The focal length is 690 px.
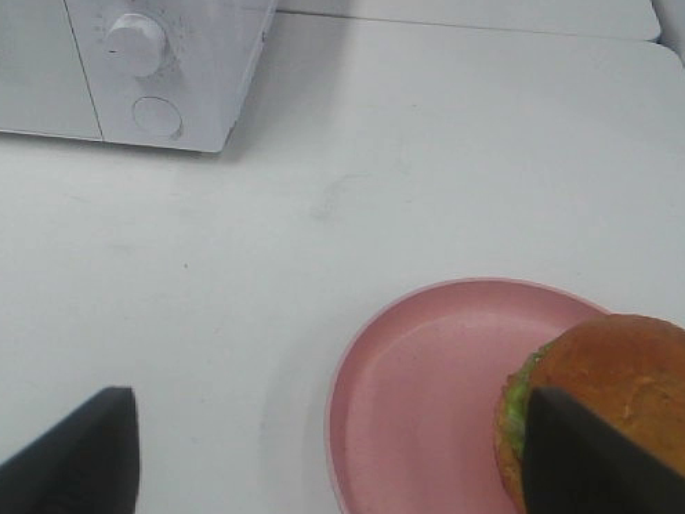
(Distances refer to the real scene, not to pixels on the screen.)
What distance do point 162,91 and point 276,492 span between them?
11.28 inches

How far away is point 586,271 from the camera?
479mm

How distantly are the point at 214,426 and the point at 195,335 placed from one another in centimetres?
6.5

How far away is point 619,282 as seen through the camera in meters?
0.474

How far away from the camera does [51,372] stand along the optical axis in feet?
1.342

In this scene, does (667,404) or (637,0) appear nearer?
(667,404)

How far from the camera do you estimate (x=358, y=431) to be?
1.244ft

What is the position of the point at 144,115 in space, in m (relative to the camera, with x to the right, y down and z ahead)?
(-0.146, -0.104, 0.505)

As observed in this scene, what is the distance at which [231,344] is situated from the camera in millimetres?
427

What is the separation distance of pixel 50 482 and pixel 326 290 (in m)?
0.376

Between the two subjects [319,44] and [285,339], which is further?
[319,44]

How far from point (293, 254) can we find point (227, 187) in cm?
8.7

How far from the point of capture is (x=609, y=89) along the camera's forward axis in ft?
2.058

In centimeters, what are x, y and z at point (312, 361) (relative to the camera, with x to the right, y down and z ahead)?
(-1.8, 6.4, 42.1)

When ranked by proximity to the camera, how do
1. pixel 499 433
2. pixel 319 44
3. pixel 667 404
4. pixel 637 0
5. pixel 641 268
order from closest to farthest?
pixel 667 404, pixel 499 433, pixel 641 268, pixel 319 44, pixel 637 0

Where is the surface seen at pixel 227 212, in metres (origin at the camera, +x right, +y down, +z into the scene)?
(-0.085, -0.033, 0.506)

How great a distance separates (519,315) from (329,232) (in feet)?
0.478

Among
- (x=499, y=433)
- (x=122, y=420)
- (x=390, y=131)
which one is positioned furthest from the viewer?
(x=390, y=131)

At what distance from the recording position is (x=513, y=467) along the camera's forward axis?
1.123ft

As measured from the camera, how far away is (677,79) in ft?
2.105

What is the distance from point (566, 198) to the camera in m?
0.529

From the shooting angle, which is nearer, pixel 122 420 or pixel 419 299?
pixel 122 420

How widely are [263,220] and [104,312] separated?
129 mm
